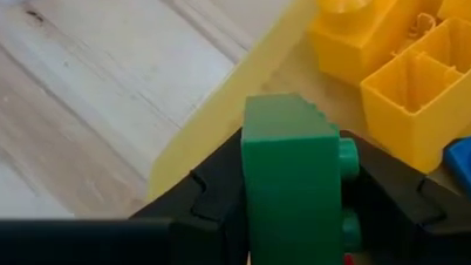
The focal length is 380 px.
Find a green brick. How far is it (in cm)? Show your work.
Position in the image: (298, 158)
Endpoints: (247, 192), (340, 189)
Span in the image = √((340 − 247)² + (192 − 189)²) = 93 px
Actual span ≈ 1.8 cm
Distance = focal length × actual span / span in the image = 380 × 1.8 / 93 = 7.4 cm
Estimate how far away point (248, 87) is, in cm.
21.4
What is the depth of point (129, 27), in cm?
21.6
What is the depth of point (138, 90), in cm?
20.7
